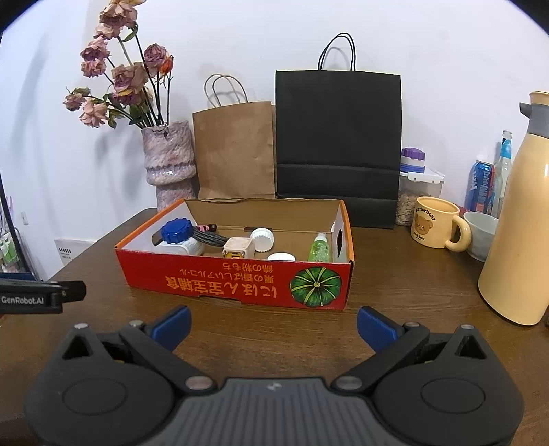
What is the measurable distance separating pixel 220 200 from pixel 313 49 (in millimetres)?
423

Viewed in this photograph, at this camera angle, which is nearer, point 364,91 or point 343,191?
point 364,91

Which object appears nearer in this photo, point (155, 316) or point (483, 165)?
point (155, 316)

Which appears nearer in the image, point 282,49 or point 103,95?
point 282,49

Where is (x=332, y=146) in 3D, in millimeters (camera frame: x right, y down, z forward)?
(112, -199, 469)

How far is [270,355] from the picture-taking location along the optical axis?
250 mm

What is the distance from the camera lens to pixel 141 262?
1.052 ft

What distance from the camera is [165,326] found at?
9.8cm

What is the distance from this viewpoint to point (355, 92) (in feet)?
1.344

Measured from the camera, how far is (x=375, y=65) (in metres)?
0.452

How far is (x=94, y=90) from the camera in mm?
579

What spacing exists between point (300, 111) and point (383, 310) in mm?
392

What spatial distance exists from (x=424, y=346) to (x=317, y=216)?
422 mm

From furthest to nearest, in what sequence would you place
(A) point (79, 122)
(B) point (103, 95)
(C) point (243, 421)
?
(A) point (79, 122) > (B) point (103, 95) > (C) point (243, 421)

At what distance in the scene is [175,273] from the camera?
0.317 metres

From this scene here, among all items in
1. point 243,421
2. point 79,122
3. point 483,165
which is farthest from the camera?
point 79,122

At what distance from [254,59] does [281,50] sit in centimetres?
7.1

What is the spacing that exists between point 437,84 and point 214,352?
71.3cm

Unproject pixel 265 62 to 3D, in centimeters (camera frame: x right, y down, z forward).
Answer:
(-2.6, -44.8, 49.9)

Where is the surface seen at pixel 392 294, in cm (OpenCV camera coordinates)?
(16.1, 6.5, 32.4)

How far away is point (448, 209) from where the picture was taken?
442 millimetres

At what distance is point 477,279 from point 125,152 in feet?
3.173

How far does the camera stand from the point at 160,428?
38mm
